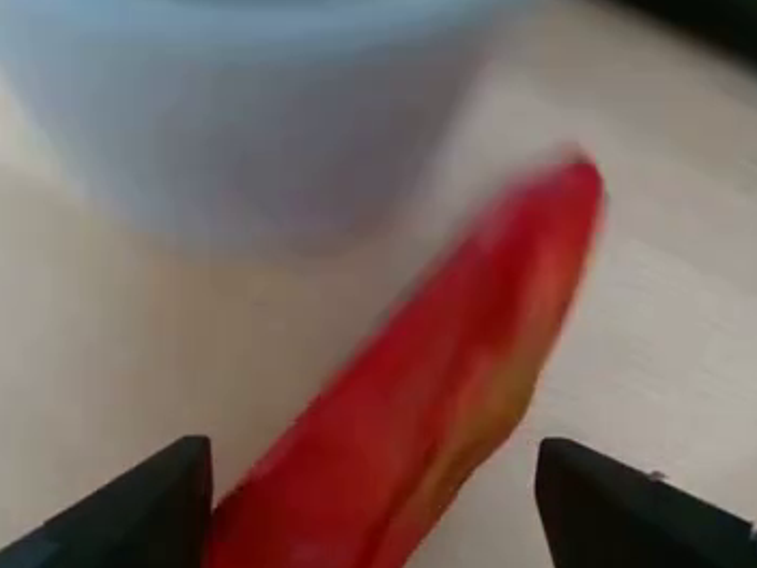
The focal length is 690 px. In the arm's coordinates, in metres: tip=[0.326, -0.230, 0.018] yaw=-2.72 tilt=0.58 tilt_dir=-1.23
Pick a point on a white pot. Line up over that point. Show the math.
White pot: at (241, 100)
Where the gripper would land: (376, 462)
Gap right in the picture ≈ -0.023 m
Gap up in the picture ≈ 0.052 m
Picture right, in the arm's axes = (cos(yaw), sin(yaw)) = (cos(-2.72), sin(-2.72)) = (-0.912, -0.409)
Picture up, in the arm's axes = (-sin(yaw), cos(yaw)) = (0.409, -0.912)
Move = gap right × picture right + gap up × picture up = -0.023 × (-0.912, -0.409) + 0.052 × (0.409, -0.912) = (0.042, -0.038) m
Target = tip + move = (0.326, -0.230) + (0.042, -0.038) = (0.368, -0.268) m
Length of the move = √(0.042² + (-0.038)²) = 0.057 m
Already lined up (within 0.02 m)? 0.057 ≥ 0.02, so no
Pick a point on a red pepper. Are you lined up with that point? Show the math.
Red pepper: at (336, 504)
Where the gripper would land: (376, 462)
Gap right in the picture ≈ -0.006 m
Gap up in the picture ≈ -0.007 m
Picture right, in the arm's axes = (cos(yaw), sin(yaw)) = (cos(-2.72), sin(-2.72)) = (-0.912, -0.409)
Picture up, in the arm's axes = (-sin(yaw), cos(yaw)) = (0.409, -0.912)
Move = gap right × picture right + gap up × picture up = -0.006 × (-0.912, -0.409) + (-0.007) × (0.409, -0.912) = (0.003, 0.009) m
Target = tip + move = (0.326, -0.230) + (0.003, 0.009) = (0.329, -0.221) m
Length of the move = √(0.003² + 0.009²) = 0.009 m
Lined up (within 0.02 m)? 0.009 < 0.02, so yes
